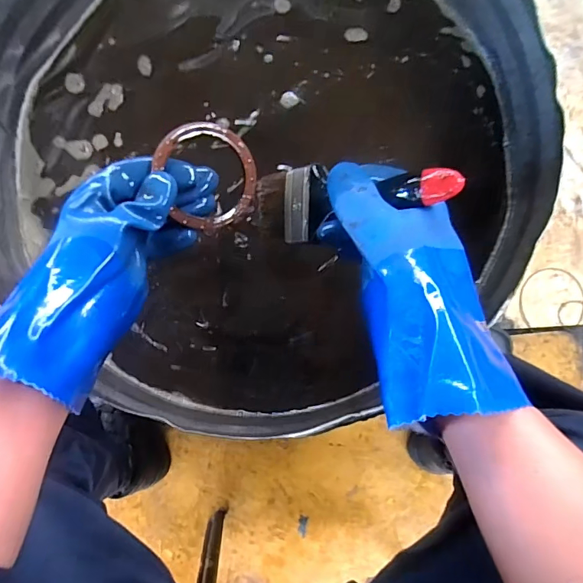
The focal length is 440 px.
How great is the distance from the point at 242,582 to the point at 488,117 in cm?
78.8

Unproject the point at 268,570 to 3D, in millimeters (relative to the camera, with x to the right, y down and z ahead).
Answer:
(-39, 474, 736)

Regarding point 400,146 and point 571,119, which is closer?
point 400,146

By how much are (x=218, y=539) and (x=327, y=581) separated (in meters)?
0.208

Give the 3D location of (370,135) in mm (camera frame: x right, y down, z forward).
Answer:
(90, -178, 511)

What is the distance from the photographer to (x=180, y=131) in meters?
0.367

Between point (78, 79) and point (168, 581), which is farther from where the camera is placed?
point (78, 79)

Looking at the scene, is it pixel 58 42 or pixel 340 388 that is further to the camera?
pixel 58 42

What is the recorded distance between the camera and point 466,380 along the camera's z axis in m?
0.256

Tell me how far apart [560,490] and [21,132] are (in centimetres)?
60.8

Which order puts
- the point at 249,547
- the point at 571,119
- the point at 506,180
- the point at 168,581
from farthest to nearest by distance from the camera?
1. the point at 571,119
2. the point at 249,547
3. the point at 506,180
4. the point at 168,581

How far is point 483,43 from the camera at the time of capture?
51.5cm

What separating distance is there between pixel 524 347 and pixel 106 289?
69.9 cm

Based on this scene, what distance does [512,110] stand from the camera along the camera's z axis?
0.494 metres

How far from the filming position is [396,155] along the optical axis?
1.665 ft

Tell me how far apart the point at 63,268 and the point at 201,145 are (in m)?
0.249

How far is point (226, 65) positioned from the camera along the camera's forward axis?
51.5 centimetres

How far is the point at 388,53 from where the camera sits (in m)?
0.521

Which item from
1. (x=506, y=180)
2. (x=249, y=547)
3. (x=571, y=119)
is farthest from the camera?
(x=571, y=119)

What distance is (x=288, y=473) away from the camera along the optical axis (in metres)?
0.758

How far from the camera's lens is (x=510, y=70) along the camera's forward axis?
1.588 ft

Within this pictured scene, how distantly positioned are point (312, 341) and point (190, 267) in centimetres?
15.8

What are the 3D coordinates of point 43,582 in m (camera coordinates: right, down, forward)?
(-0.190, 0.223, 0.330)
